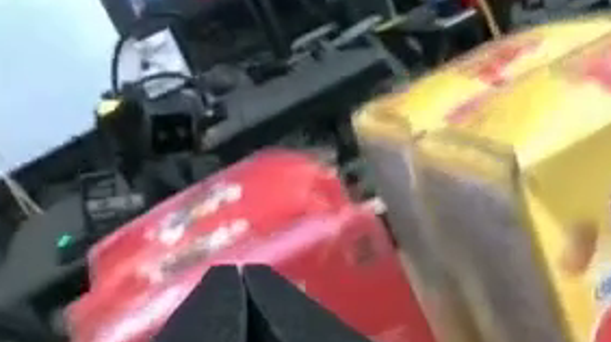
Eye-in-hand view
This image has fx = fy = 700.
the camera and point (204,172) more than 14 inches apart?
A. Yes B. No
A
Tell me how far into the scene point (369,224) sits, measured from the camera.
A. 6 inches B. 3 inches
A
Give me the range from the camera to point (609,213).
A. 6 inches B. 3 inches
A
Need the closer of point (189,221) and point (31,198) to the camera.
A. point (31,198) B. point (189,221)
B
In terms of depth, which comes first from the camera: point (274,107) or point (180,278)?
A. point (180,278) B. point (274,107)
A
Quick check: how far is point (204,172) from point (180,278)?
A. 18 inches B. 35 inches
A
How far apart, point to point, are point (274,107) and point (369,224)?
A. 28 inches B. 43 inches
B
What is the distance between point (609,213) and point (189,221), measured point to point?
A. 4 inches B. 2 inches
A
